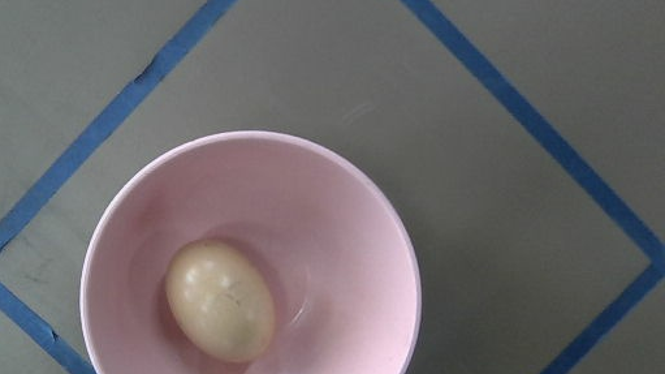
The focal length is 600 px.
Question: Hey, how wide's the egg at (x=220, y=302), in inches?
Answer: Probably around 2.3 inches.

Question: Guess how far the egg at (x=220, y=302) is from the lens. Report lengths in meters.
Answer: The egg at (x=220, y=302) sits about 0.264 meters away.

